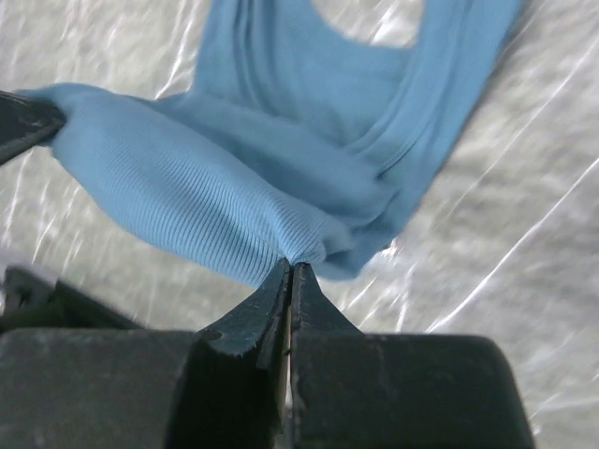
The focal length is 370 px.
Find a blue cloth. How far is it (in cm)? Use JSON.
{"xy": [306, 140], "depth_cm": 24.2}
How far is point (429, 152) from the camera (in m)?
0.221
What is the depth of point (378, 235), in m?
0.240
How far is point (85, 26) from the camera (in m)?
0.333
